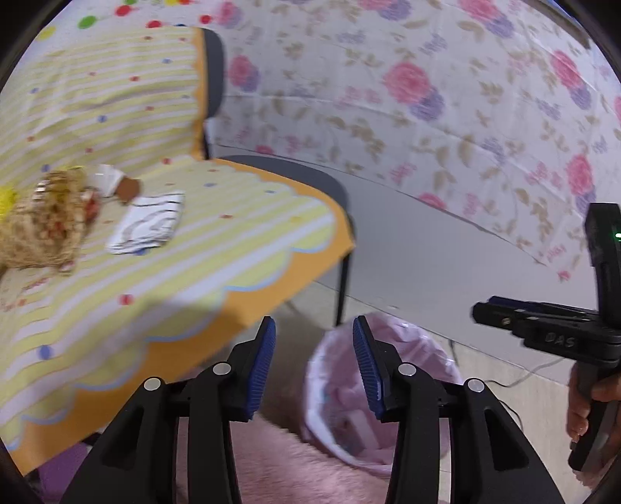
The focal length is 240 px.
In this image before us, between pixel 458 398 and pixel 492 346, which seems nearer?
pixel 458 398

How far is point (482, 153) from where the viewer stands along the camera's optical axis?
39.5 cm

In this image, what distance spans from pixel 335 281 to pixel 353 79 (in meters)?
0.627

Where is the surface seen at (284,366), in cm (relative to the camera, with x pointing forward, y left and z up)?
(59.4, 7.4, -27.3)

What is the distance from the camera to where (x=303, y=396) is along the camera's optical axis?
0.941 feet

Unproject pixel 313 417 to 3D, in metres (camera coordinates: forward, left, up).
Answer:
(0.261, -0.002, -0.195)

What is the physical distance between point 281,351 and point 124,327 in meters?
0.540

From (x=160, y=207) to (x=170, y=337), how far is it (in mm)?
157

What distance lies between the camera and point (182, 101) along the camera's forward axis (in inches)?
13.56

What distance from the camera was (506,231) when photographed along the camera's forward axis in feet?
1.473

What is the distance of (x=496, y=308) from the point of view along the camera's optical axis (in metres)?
0.150

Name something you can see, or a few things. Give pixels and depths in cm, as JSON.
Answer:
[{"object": "table", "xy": [233, 248], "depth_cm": 20.5}]

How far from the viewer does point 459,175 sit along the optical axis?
1.481 feet

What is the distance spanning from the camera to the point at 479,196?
17.71 inches

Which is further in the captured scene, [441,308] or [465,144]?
[441,308]

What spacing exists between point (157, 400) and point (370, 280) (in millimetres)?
724

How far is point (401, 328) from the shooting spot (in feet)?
1.281

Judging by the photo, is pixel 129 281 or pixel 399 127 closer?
pixel 129 281
